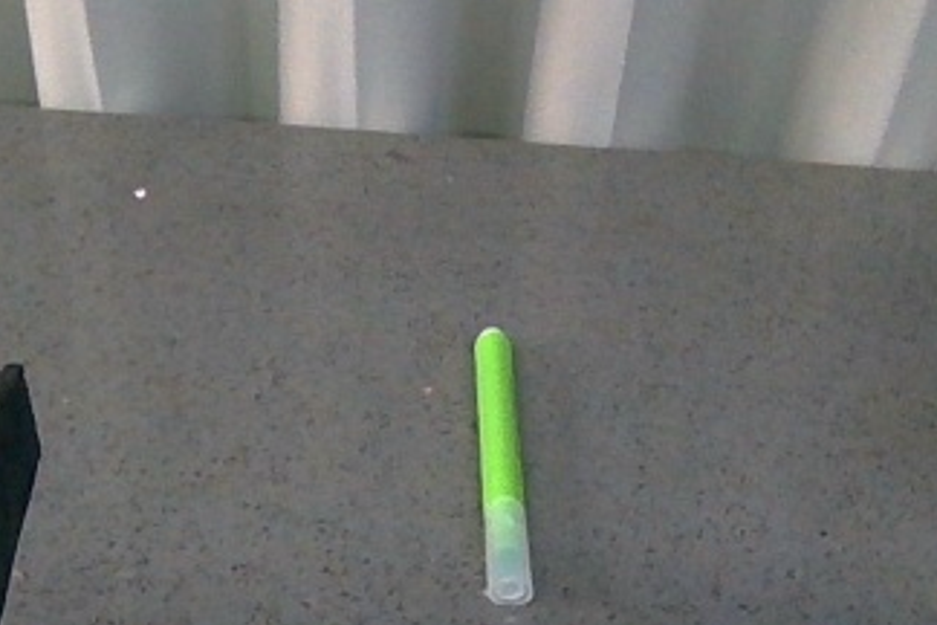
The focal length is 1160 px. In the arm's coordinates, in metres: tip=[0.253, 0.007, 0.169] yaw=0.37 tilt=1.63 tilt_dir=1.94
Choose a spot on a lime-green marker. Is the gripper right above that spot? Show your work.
Lime-green marker: pixel (504, 484)
Where the gripper would land: below the picture
Offset right in the picture ≈ 0.043 m
Offset up in the picture ≈ 0.254 m
Picture right, in the arm's axes = (cos(yaw), sin(yaw)) = (cos(0.37), sin(0.37)) = (0.932, 0.362)
Picture up, in the arm's axes = (-sin(yaw), cos(yaw)) = (-0.362, 0.932)
Move = offset right * picture right + offset up * picture up = 0.043 * (0.932, 0.362) + 0.254 * (-0.362, 0.932) = (-0.052, 0.252) m
Target = tip + move = (0.253, 0.007) + (-0.052, 0.252) = (0.201, 0.259) m
Length of the move = sqrt((-0.052)^2 + 0.252^2) = 0.257 m
Lined up (within 0.02 m)? 0.257 >= 0.02, so no
